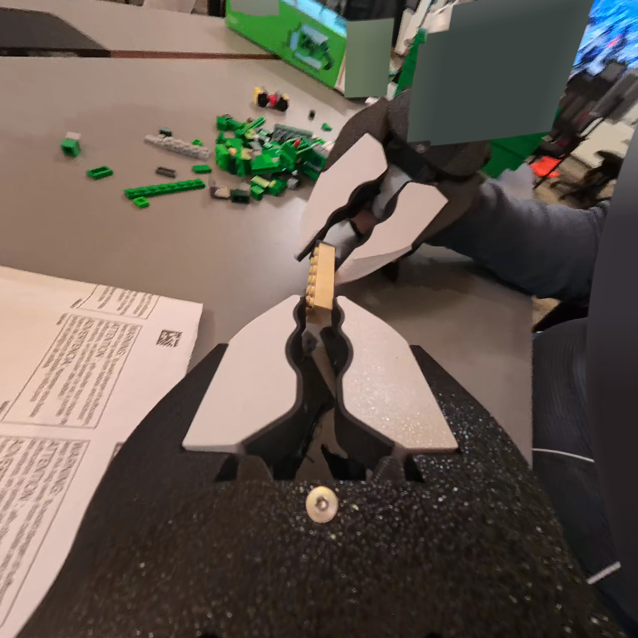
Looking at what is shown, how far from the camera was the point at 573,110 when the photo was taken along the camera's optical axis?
9.134 feet

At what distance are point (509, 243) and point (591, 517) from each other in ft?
0.764

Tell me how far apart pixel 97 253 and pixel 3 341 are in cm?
7.4

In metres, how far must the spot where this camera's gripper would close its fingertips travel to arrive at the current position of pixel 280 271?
0.085

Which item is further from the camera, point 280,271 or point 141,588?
point 280,271

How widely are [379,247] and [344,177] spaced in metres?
0.049

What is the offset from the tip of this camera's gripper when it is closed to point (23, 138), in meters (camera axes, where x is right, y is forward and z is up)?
(-0.230, 0.065, 0.132)

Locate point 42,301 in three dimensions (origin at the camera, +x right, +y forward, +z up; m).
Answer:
(-0.143, 0.139, 0.009)

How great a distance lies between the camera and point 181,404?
0.240 ft

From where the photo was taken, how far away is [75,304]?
14.3 centimetres

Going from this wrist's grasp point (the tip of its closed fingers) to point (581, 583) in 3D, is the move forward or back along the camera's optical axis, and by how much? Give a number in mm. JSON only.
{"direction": "back", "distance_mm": 100}

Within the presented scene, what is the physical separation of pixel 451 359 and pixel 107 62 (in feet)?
1.636

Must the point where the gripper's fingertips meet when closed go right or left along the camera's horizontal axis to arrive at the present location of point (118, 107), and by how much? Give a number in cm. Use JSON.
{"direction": "left", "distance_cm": 20.4}

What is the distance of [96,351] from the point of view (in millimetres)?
132

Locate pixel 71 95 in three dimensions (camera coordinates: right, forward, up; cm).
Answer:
(-23.9, 25.9, 21.6)

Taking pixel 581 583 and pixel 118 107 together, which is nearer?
pixel 581 583

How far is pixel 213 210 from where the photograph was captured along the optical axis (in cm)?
23.2

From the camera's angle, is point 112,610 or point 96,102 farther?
point 96,102

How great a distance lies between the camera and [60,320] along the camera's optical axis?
135 mm

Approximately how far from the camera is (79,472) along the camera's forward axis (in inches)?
4.19

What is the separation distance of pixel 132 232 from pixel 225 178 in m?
0.112

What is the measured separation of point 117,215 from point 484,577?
0.259m

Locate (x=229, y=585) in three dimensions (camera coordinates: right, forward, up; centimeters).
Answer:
(-1.4, 4.1, -4.0)

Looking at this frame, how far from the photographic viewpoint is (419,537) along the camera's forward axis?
0.046 metres

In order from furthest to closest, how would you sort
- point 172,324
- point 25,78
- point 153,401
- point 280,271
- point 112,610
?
1. point 25,78
2. point 280,271
3. point 172,324
4. point 153,401
5. point 112,610

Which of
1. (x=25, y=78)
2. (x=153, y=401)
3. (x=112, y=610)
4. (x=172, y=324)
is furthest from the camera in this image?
(x=25, y=78)

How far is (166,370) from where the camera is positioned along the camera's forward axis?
0.449 feet
